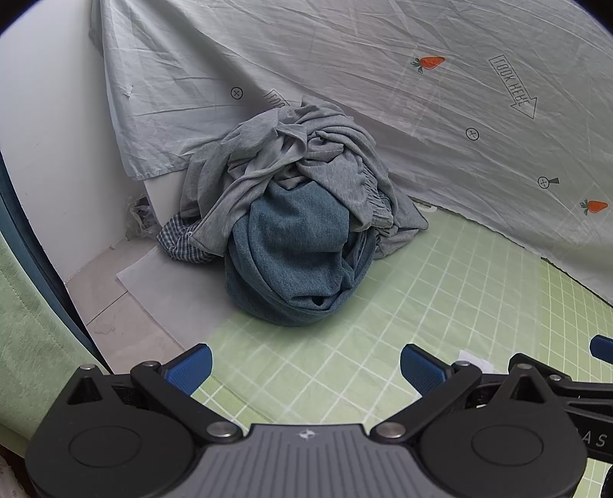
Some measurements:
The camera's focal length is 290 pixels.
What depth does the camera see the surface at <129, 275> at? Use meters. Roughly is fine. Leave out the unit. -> 0.42
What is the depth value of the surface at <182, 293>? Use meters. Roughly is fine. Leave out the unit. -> 0.40
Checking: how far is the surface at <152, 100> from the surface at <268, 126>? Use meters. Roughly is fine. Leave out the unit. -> 0.23
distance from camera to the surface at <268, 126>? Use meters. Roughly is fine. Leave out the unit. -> 0.33
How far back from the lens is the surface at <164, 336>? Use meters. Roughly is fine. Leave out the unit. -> 0.35
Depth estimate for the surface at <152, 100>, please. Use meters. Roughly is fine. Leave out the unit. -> 0.36
